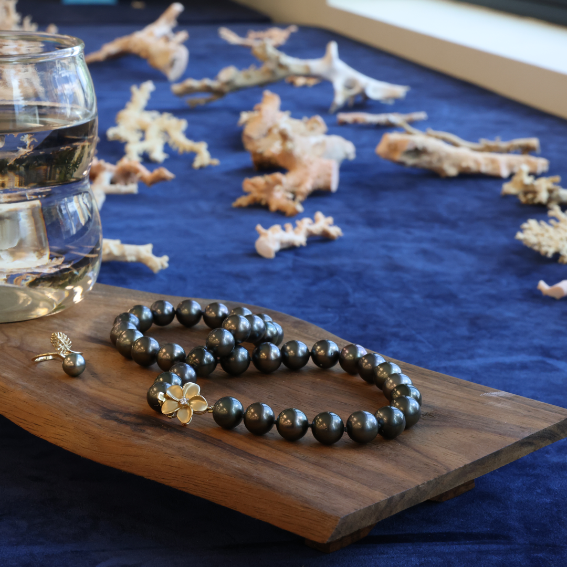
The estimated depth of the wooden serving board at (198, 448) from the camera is 36.6 centimetres.
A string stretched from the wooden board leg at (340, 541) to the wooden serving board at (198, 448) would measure 5.1 centimetres.
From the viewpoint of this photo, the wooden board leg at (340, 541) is 35.6 centimetres away.
